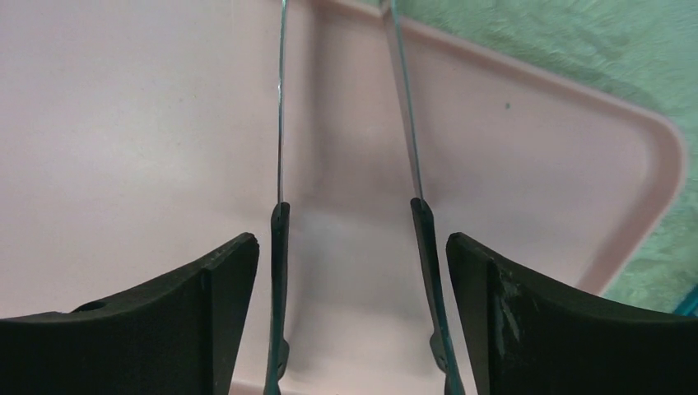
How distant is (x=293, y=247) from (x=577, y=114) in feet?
0.455

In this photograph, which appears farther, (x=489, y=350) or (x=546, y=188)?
(x=546, y=188)

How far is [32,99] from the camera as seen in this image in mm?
141

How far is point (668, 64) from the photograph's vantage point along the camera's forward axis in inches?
5.60

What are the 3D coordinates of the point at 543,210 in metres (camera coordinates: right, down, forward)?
(0.089, 0.003, 0.168)

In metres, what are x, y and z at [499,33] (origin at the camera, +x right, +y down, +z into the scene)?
(0.055, -0.065, 0.136)

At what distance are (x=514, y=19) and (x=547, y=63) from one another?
0.023 m

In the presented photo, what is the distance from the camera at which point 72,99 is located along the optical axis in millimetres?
142

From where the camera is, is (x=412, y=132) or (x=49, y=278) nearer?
(x=412, y=132)

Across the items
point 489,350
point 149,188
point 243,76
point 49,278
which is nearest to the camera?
point 489,350

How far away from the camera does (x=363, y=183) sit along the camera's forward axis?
0.526 ft

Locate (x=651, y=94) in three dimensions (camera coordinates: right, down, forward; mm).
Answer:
(123, -46, 147)

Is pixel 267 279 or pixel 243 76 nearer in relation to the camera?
pixel 243 76

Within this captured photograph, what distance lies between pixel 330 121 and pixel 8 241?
0.166m

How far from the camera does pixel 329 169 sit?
157 mm

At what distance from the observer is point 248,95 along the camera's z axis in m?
0.142

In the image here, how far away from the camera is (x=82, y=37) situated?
13.2cm

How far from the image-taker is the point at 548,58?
14.0 cm

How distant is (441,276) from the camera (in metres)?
0.180

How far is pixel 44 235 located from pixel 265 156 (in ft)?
0.382

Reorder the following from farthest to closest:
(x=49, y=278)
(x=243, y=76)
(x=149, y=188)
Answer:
(x=49, y=278), (x=149, y=188), (x=243, y=76)

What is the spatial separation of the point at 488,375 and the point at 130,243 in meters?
0.165

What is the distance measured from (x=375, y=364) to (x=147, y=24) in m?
0.202
